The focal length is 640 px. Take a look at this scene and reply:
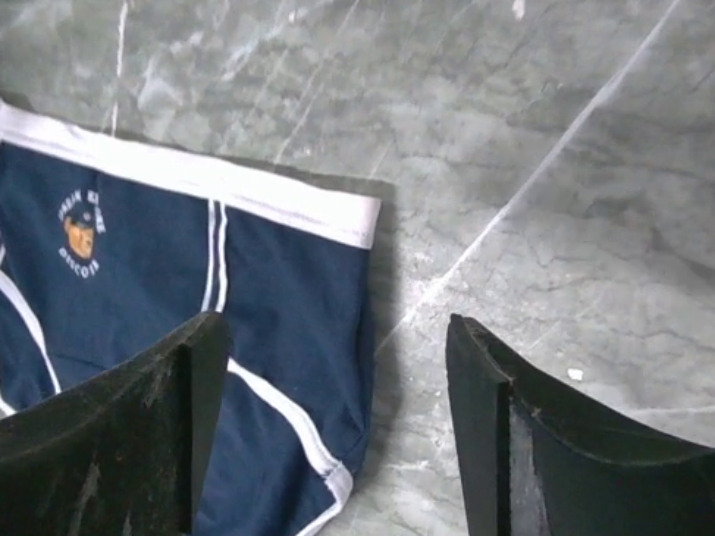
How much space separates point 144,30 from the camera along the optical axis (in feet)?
0.826

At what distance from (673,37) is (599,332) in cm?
8.2

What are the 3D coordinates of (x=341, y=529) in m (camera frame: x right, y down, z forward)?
(-0.006, 0.105, 0.259)

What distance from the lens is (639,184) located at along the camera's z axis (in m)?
0.171

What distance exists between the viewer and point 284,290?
0.235 meters

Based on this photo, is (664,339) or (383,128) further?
(383,128)

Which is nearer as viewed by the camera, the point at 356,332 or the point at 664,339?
the point at 664,339

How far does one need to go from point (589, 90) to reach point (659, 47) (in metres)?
0.020

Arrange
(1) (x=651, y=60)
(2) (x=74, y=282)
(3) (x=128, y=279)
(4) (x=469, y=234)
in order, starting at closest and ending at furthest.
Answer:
(1) (x=651, y=60) < (4) (x=469, y=234) < (3) (x=128, y=279) < (2) (x=74, y=282)

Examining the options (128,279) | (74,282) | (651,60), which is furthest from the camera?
(74,282)

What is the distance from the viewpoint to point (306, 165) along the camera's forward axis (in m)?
0.226

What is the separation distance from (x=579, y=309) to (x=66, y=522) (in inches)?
6.03

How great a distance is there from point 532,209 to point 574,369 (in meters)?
0.050

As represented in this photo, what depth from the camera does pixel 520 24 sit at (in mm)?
177

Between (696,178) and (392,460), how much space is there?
0.462 feet

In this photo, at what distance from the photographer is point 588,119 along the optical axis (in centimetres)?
17.4

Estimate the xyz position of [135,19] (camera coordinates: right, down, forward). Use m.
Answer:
(-0.089, -0.100, 0.253)

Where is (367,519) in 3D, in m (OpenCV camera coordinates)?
(0.004, 0.097, 0.250)

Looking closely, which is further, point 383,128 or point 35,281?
point 35,281

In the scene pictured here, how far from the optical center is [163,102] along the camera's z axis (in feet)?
0.839

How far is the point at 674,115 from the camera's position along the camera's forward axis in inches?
6.39

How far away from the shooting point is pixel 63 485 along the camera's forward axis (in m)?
0.070

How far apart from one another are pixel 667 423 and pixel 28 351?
1.001 feet
